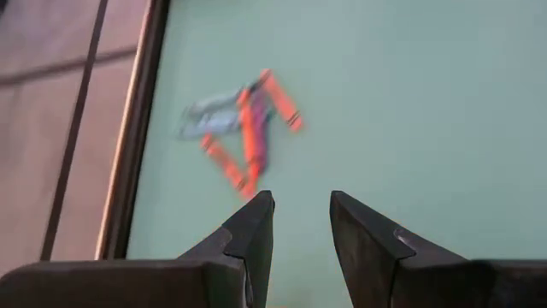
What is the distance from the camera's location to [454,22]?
0.263 meters

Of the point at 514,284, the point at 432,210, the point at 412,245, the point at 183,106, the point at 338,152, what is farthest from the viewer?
the point at 183,106

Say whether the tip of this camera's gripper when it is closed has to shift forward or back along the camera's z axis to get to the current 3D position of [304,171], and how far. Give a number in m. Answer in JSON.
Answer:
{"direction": "forward", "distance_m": 0.151}

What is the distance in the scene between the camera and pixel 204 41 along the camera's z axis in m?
0.350

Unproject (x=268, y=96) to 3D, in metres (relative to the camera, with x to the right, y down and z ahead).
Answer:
(-0.008, -0.064, 0.296)

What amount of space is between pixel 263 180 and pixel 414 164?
0.444 ft

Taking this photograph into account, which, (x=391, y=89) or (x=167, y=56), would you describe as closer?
(x=391, y=89)

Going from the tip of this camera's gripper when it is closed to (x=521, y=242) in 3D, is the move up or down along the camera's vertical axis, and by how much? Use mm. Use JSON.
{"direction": "down", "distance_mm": 42}

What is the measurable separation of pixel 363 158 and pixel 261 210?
18.2cm

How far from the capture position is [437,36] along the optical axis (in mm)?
264

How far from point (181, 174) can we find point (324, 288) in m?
0.181

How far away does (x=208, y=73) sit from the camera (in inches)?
13.06

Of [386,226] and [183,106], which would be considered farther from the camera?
[183,106]

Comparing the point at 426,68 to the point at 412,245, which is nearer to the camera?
the point at 412,245

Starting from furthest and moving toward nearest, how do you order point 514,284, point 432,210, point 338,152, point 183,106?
point 183,106 → point 338,152 → point 432,210 → point 514,284

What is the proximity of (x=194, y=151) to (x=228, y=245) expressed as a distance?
0.251m

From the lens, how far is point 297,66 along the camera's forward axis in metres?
0.299

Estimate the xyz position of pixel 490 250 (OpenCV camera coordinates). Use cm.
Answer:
(15.6, 6.8, 20.0)

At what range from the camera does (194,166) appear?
295mm

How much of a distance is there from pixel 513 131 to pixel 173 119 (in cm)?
32.9

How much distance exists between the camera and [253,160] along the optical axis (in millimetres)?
271

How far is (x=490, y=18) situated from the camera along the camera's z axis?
0.834 feet

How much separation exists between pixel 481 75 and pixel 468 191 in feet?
0.347

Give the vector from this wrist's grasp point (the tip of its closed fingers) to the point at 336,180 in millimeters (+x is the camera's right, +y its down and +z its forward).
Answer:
(44, 3, 139)

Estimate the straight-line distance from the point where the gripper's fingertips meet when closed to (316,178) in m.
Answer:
0.148

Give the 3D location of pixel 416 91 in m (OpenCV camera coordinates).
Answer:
(0.130, -0.060, 0.254)

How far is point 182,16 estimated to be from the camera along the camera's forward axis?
0.376 m
